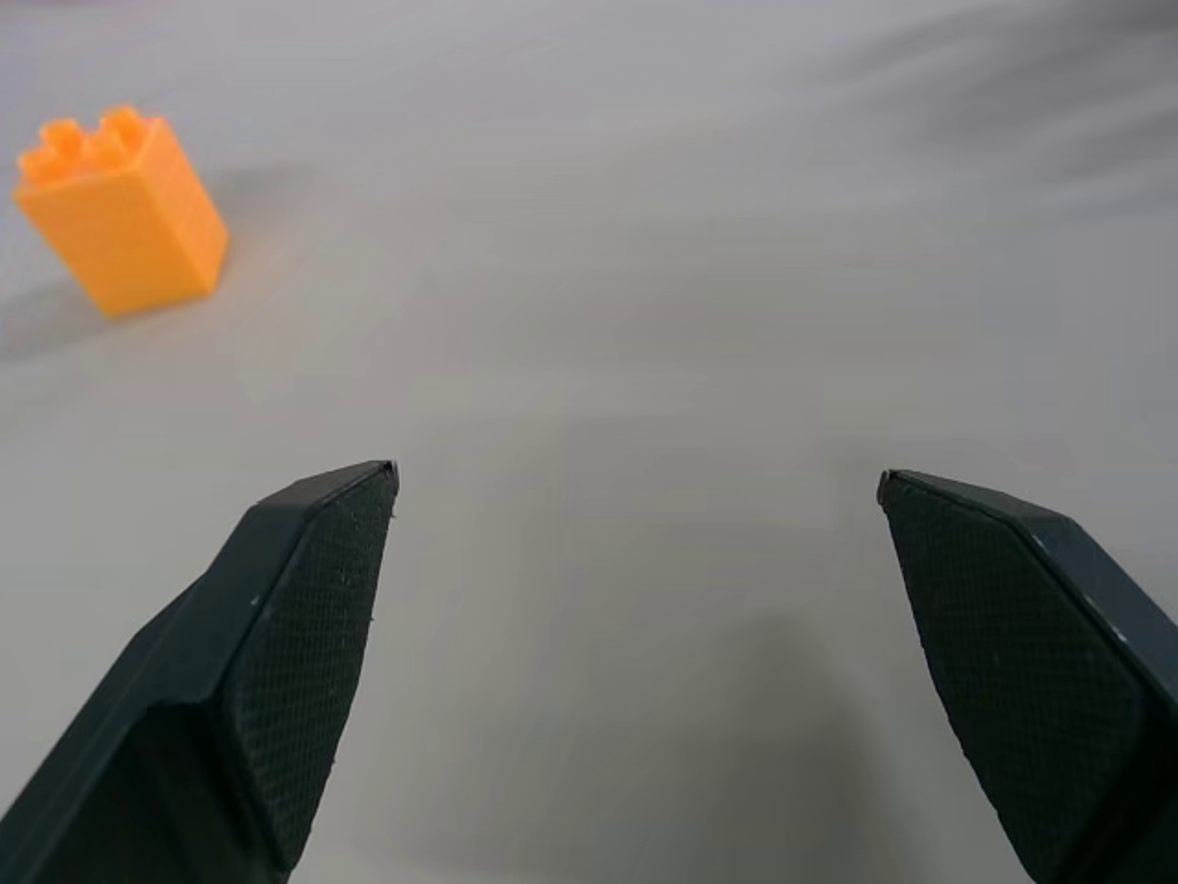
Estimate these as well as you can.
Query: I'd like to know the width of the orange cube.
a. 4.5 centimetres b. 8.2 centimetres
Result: a
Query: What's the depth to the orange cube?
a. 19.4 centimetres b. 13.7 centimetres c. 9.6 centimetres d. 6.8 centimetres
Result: a
